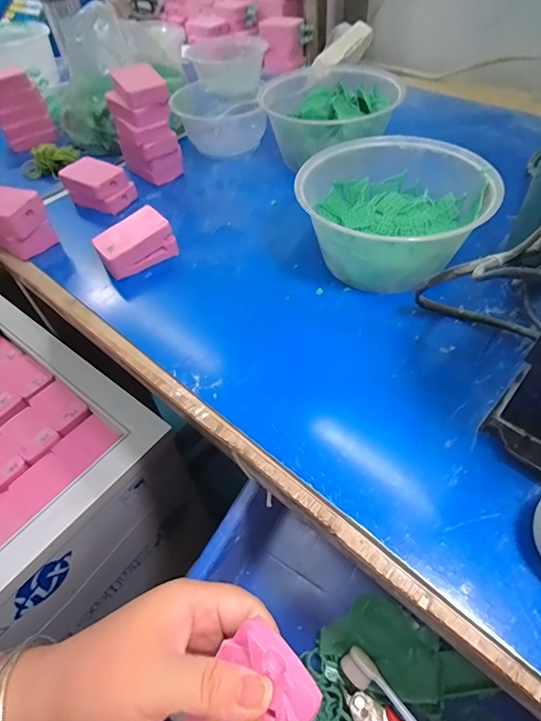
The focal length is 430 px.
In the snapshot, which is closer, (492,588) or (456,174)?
(492,588)

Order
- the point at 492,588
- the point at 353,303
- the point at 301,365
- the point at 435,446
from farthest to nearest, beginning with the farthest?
the point at 353,303 → the point at 301,365 → the point at 435,446 → the point at 492,588

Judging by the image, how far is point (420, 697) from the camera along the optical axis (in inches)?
12.06

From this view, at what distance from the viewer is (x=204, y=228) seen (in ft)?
1.551

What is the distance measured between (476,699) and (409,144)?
467 mm

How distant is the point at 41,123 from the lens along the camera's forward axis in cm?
64.1

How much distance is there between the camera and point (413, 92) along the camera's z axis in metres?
0.658

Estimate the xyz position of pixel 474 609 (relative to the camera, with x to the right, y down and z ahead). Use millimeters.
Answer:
(109, 133, 228)

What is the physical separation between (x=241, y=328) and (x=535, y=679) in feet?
0.954

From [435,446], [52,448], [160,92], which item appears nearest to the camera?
[435,446]

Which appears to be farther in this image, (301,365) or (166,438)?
(166,438)

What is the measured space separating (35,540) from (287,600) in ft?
0.824

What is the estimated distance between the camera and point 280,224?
0.468m

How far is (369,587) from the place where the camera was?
0.356m

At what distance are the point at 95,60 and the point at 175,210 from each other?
30.1 cm

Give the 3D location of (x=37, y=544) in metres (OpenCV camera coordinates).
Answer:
(-0.226, 0.179, 0.416)

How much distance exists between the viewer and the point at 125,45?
1.994ft

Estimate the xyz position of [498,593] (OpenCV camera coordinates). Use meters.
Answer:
(0.123, 0.126, 0.232)

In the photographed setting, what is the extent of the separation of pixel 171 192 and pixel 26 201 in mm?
166

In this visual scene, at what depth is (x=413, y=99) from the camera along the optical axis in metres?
0.644

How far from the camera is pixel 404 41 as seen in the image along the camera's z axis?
735mm

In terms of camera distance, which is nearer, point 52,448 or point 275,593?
point 275,593

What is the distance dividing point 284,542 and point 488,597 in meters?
0.197
